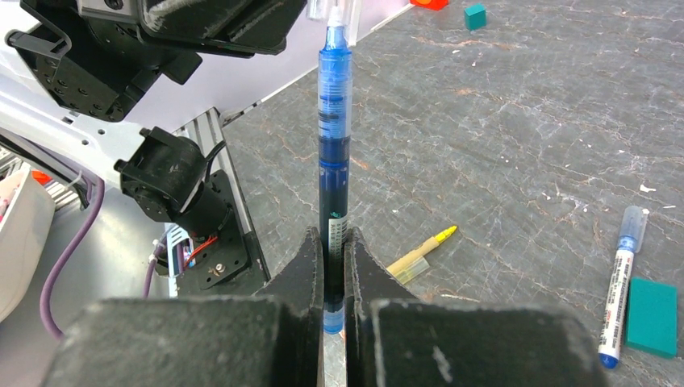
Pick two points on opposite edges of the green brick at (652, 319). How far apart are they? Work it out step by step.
Real size ~ 5.0 cm
Edges: (650, 352), (655, 282)
Size in pixels = sqrt((655 - 650)**2 + (352 - 282)**2) = 70 px
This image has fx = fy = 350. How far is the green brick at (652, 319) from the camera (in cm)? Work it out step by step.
Distance = focal length * real size / size in pixels = 350 * 5.0 / 70 = 25.0 cm
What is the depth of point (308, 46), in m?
0.695
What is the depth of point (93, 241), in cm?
57.2
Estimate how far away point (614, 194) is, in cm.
31.1
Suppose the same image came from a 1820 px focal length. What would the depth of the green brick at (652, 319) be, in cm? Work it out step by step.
Distance = focal length * real size / size in pixels = 1820 * 5.0 / 70 = 130.0 cm
